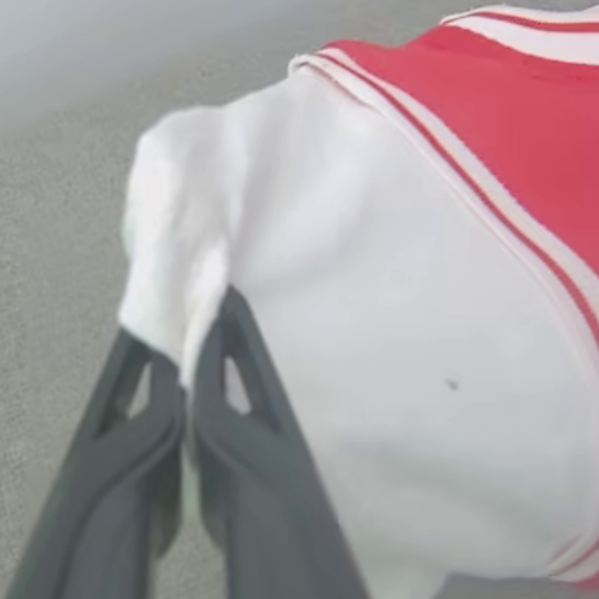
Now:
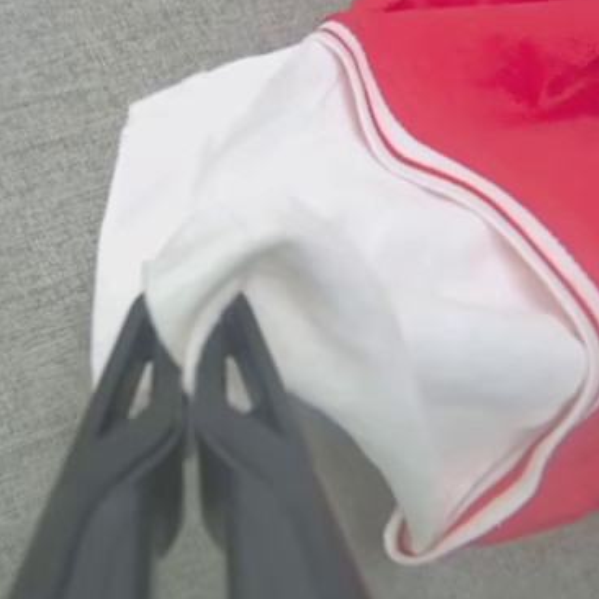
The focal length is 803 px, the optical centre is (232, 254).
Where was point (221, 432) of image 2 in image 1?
on the gripper
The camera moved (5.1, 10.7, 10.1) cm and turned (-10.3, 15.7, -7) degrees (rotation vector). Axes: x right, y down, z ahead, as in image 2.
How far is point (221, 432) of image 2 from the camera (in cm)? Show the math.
Same point in image 1: it moves with the camera, so can't triangulate
Depth by eye ≈ 7.8 cm
